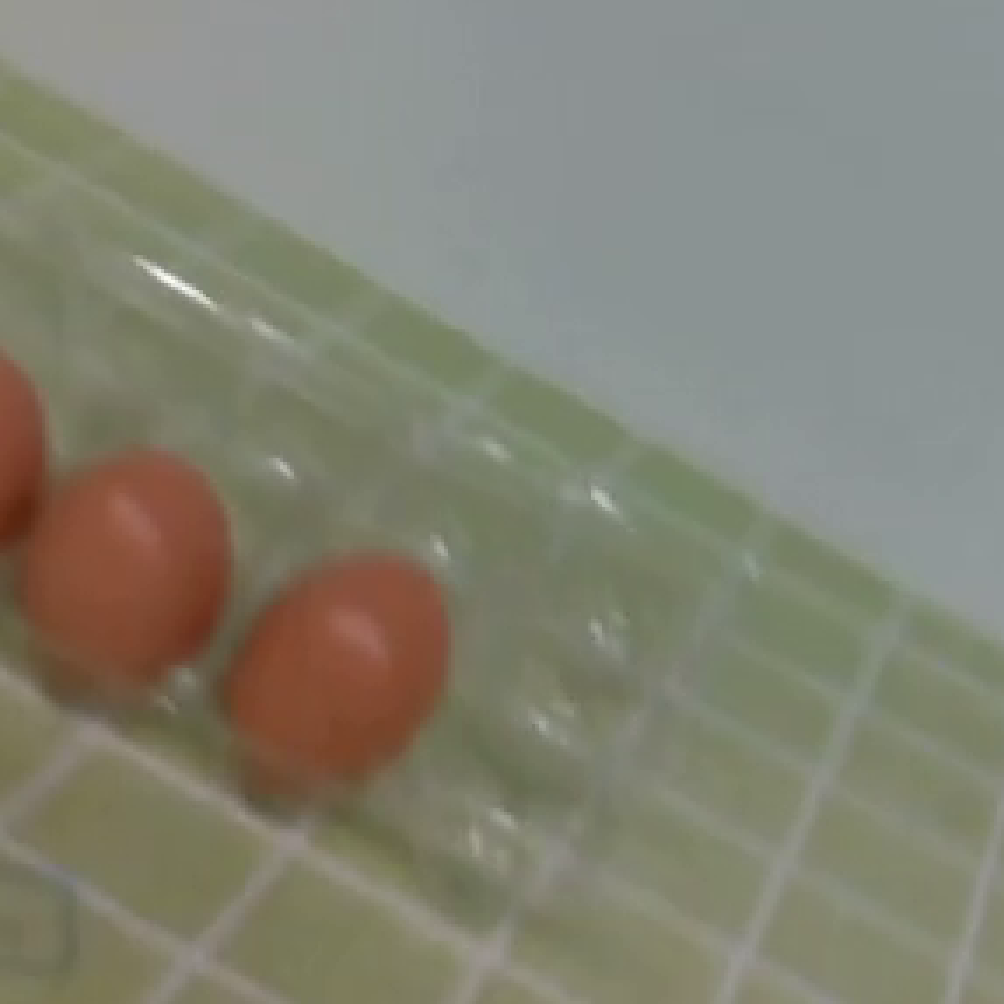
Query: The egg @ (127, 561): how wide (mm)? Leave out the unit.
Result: 45
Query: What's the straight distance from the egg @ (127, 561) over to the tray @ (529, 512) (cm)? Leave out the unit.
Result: 16.8
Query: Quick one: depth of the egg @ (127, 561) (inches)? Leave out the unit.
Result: 16.5
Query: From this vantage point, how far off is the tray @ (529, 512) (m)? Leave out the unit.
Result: 0.575
